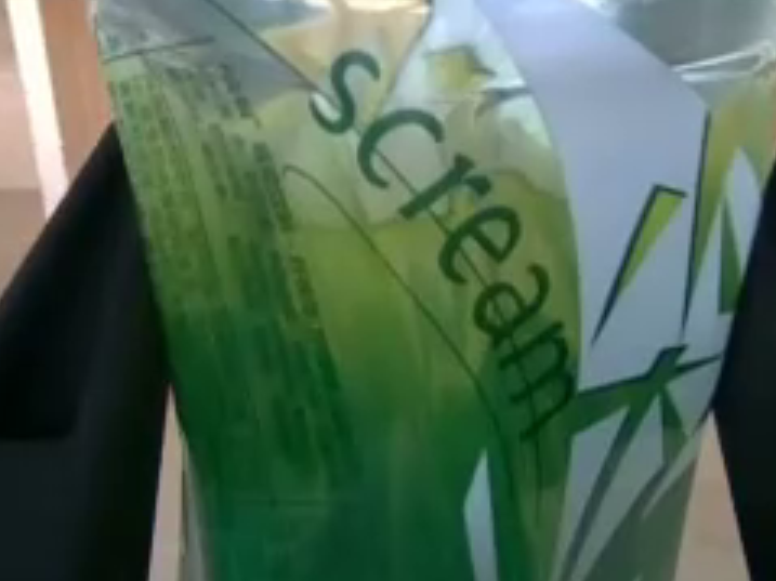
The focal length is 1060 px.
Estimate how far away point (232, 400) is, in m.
0.090
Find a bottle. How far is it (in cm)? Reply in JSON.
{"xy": [446, 137], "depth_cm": 7.6}
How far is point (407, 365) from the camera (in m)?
0.083
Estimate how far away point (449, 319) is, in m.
0.081
